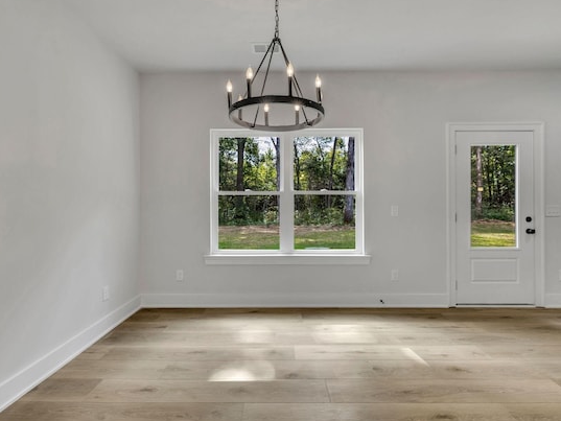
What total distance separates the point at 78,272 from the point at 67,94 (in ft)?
4.55

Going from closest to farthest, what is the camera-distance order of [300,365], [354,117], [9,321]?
[9,321] < [300,365] < [354,117]

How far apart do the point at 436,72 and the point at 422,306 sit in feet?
8.73

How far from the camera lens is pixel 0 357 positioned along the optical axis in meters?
2.06

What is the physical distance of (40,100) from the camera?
237 cm

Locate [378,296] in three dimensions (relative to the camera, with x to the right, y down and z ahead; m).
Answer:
(1.12, 0.98, 4.02)

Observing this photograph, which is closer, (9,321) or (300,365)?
(9,321)

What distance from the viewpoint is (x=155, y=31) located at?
307 cm

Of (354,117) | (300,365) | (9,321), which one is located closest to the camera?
(9,321)

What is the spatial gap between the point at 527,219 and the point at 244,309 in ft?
11.0

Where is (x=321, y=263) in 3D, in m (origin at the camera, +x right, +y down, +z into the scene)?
(0.47, 0.61, 4.05)

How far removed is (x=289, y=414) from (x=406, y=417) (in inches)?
25.5

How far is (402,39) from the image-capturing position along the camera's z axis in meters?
3.21

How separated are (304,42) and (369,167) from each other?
5.02ft

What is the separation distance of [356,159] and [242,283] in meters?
1.96

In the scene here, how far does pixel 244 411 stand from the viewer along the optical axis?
2.02 m

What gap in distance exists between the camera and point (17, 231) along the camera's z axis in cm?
217

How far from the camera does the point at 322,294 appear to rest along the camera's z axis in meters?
4.04

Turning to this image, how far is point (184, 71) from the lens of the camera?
3.96 m

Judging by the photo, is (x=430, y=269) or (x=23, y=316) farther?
(x=430, y=269)

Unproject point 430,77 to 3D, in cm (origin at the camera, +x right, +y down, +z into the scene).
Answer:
(171, -151, 399)

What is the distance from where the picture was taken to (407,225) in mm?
4018

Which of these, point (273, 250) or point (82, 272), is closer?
point (82, 272)
